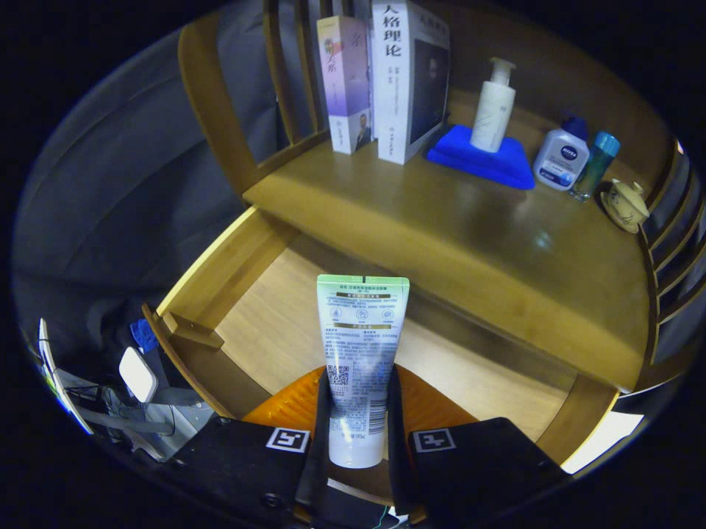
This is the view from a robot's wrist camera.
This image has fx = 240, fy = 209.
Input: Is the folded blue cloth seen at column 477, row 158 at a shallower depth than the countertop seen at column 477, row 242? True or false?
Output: False.
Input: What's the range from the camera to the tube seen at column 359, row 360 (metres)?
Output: 0.109 metres.
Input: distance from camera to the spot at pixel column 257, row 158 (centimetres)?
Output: 68.0 centimetres.
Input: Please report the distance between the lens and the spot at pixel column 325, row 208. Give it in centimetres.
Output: 21.5 centimetres.
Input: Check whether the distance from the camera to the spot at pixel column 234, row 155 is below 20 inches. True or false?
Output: True.
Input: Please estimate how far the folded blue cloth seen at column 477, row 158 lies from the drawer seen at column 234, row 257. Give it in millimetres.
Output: 310 millimetres.
